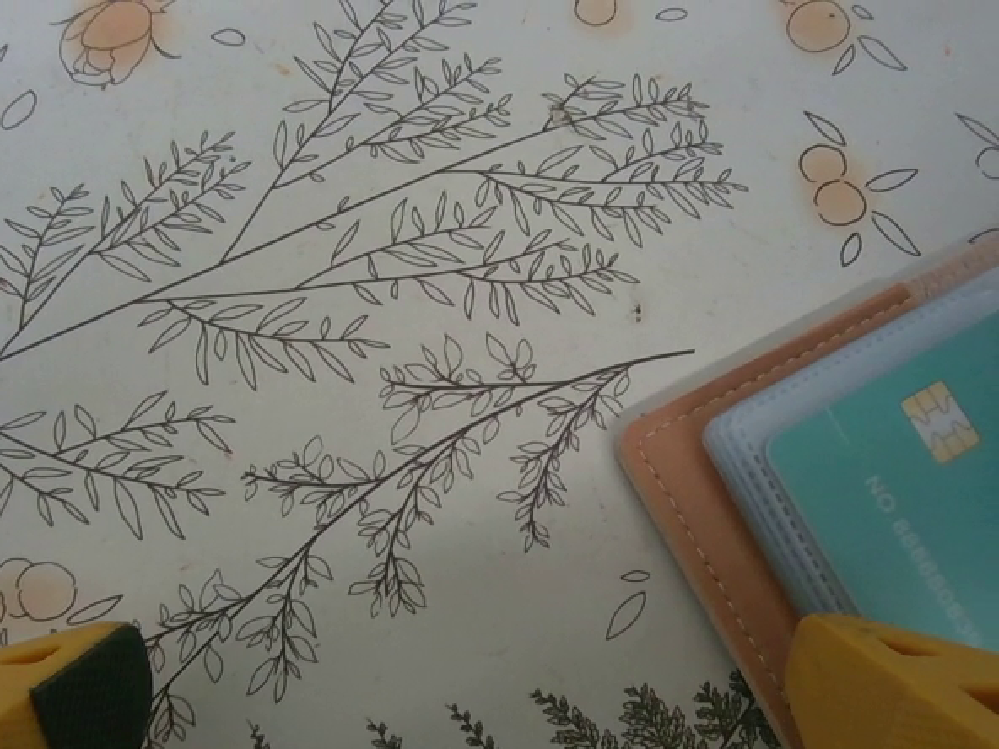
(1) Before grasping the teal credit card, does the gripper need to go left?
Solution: no
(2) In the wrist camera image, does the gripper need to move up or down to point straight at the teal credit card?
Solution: up
